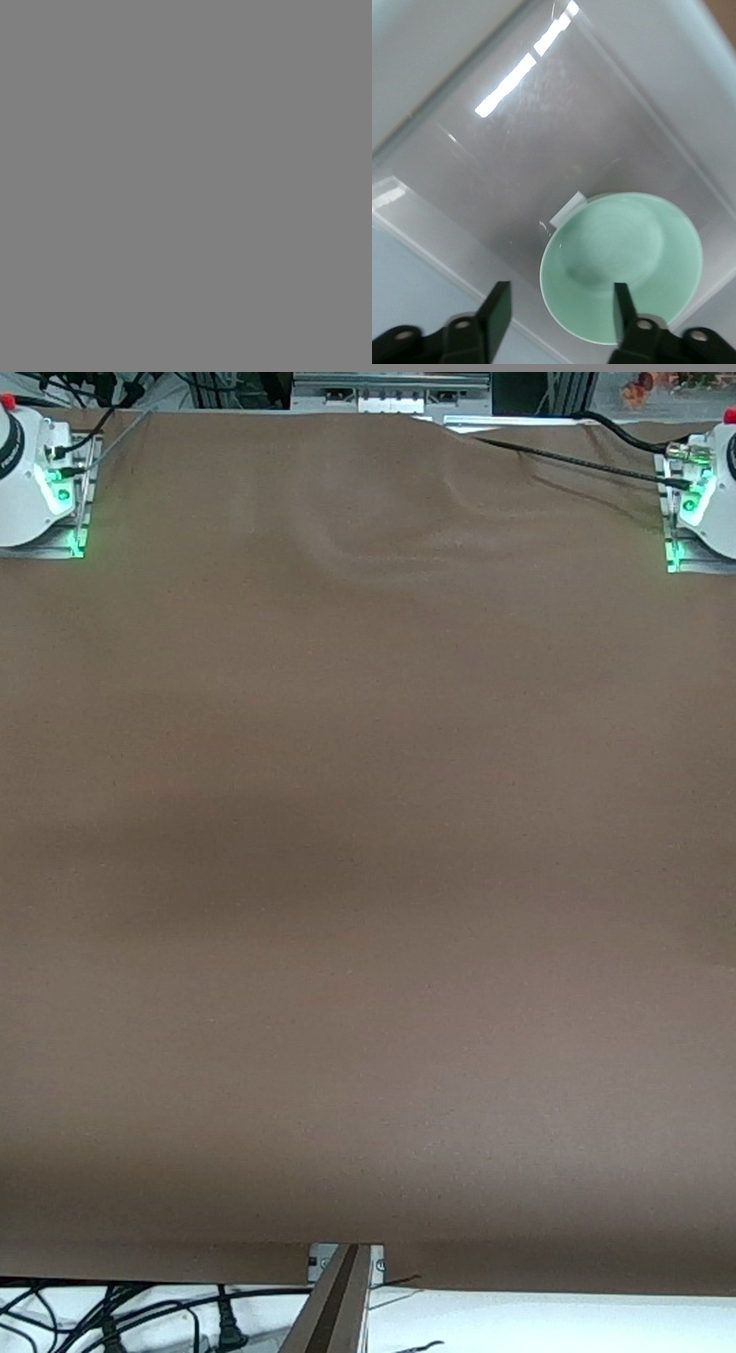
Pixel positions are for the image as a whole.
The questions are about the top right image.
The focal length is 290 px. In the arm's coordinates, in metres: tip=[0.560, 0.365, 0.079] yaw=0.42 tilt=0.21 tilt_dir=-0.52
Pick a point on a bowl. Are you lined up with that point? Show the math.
Bowl: at (622, 261)
Where the gripper would land: (555, 238)
Gap right in the picture ≈ 0.059 m
Gap up in the picture ≈ -0.032 m
Picture right, in the arm's axes = (cos(yaw), sin(yaw)) = (cos(0.42), sin(0.42)) = (0.913, 0.408)
Picture up, in the arm's axes = (-sin(yaw), cos(yaw)) = (-0.408, 0.913)
Move = gap right × picture right + gap up × picture up = 0.059 × (0.913, 0.408) + (-0.032) × (-0.408, 0.913) = (0.067, -0.005) m
New position = tip + move = (0.560, 0.365) + (0.067, -0.005) = (0.627, 0.360) m
Length of the move = √(0.067² + (-0.005)²) = 0.067 m
Lined up (within 0.02 m)? 0.067 ≥ 0.02, so no
